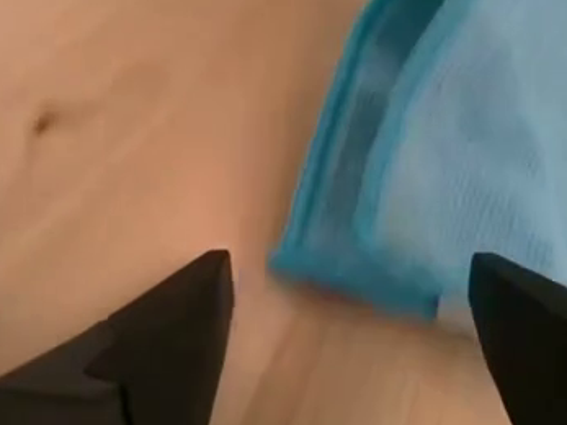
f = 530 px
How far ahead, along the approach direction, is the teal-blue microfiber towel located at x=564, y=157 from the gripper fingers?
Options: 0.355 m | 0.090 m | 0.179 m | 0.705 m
0.090 m
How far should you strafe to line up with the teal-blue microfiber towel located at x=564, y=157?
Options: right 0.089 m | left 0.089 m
right 0.089 m
